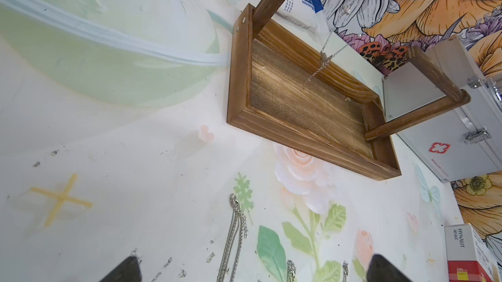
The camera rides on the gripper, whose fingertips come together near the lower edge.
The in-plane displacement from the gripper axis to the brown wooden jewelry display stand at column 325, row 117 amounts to 10.8 cm right and 4.9 cm down.
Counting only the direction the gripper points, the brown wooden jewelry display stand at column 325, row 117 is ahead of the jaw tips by 28.0 cm.
